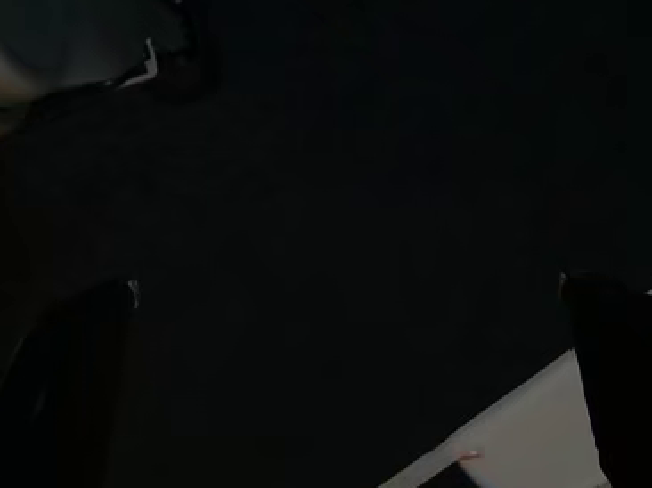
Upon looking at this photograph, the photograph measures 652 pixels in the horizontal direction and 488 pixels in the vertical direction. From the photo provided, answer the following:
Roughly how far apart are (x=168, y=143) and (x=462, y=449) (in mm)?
431

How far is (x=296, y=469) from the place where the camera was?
764mm

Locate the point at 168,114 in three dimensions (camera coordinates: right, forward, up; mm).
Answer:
(-130, 580, 106)

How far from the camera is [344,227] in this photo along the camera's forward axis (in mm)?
643

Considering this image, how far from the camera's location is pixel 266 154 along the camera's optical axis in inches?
23.80

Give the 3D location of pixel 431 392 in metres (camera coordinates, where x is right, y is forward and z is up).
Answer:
(0.103, 0.734, -0.144)

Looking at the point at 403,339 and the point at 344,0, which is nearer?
the point at 344,0

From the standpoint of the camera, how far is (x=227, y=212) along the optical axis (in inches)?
24.48

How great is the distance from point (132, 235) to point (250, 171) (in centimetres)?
11.7

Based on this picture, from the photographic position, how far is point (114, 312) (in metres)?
0.10

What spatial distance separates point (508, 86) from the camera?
606 millimetres

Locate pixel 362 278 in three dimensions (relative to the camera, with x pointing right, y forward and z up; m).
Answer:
(0.032, 0.667, -0.031)

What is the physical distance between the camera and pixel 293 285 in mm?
661

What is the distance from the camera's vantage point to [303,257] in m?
0.65

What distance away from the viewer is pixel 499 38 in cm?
58.7

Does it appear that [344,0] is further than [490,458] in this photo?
No

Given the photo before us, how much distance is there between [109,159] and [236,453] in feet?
1.10

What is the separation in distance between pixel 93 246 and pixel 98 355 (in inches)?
21.99

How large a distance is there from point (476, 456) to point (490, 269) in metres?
0.21

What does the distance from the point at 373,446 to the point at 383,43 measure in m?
0.41

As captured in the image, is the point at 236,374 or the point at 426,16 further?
the point at 236,374
